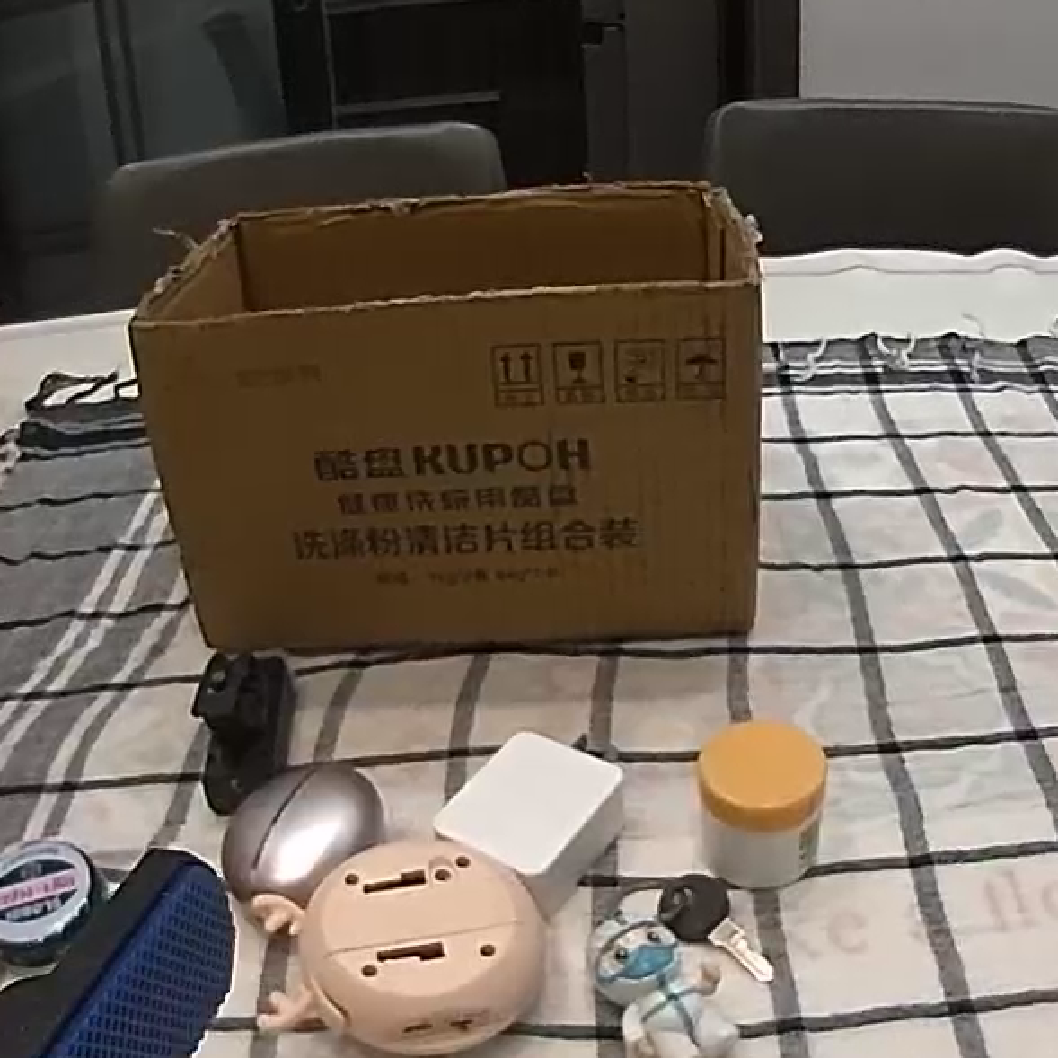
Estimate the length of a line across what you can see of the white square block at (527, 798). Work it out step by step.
Actual size ≈ 5.0 cm
Edge pixels: (482, 763), (602, 855)
Size in pixels = √((602 - 482)² + (855 - 763)²) = 151 px
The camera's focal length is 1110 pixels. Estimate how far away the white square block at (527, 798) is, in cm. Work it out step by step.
Depth = focal length × actual size / size in pixels = 1110 × 5.0 / 151 = 36.8 cm
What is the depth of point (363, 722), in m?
0.408
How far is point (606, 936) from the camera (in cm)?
29.6
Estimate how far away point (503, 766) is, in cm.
35.8
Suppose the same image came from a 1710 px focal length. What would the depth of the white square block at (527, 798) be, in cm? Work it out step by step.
Depth = focal length × actual size / size in pixels = 1710 × 5.0 / 151 = 56.6 cm
